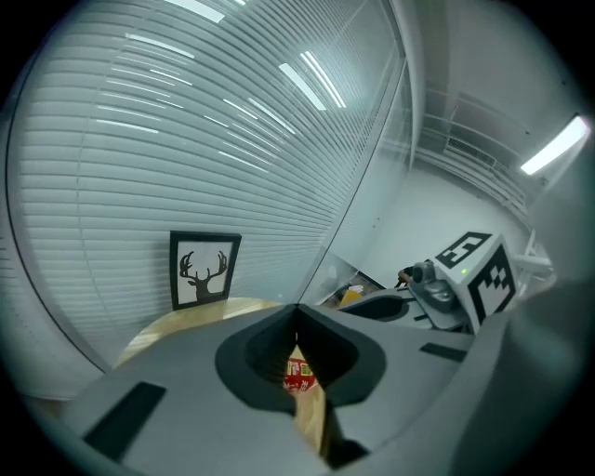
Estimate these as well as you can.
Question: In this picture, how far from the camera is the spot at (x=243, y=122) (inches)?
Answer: Depth: 8.6 inches.

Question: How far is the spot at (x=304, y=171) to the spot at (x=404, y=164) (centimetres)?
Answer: ~216.0 centimetres

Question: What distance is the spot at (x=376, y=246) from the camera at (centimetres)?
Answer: Depth: 255.9 centimetres.

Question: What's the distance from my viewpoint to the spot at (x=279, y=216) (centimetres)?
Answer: The depth is 42.9 centimetres.

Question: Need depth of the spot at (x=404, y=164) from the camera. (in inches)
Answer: The spot at (x=404, y=164) sits about 63.8 inches away.

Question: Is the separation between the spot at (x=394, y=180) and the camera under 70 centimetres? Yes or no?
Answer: No.

